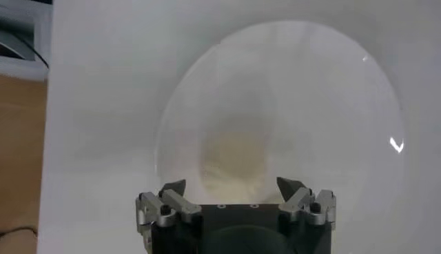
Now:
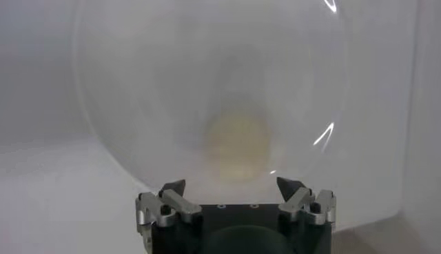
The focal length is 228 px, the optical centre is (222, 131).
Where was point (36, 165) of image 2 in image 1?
[107, 223]
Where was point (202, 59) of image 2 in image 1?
[264, 146]
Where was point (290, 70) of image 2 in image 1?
[344, 162]
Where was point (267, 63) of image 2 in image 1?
[323, 154]
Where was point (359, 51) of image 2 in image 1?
[415, 148]
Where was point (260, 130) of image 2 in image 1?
hidden
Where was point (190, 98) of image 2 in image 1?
[247, 180]
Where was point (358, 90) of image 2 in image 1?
[409, 186]
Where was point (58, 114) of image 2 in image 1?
[133, 182]
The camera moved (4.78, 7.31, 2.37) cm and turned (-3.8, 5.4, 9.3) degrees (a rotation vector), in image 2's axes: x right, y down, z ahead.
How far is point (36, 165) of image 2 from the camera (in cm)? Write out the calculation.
Match in image 1: (107, 223)
Lens distortion: small
With the camera's turn undone = (107, 223) rotated by (3.8, -5.4, -9.3) degrees = (98, 229)
Disparity in y = 229 - 165 = 64 px
Pixels from centre = 229 - 131 = 98 px
Depth = (focal length · move down - pixels from centre · move ahead) / disparity = (228 · 7.31 - 98 · 2.37) / 64 = (1666.68 - 232.26) / 64 = 1434.42 / 64 = 22.4 cm
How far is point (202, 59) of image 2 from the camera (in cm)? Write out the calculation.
Match in image 1: (264, 146)
Lens distortion: small
With the camera's turn undone = (264, 146) rotated by (3.8, -5.4, -9.3) degrees = (243, 126)
Disparity in y = 126 - 59 = 67 px
Pixels from centre = 126 - 131 = -5 px
Depth = (focal length · move down - pixels from centre · move ahead) / disparity = (228 · 7.31 - (-5) · 2.37) / 67 = (1666.68 - (-11.85)) / 67 = 1678.53 / 67 = 25.1 cm
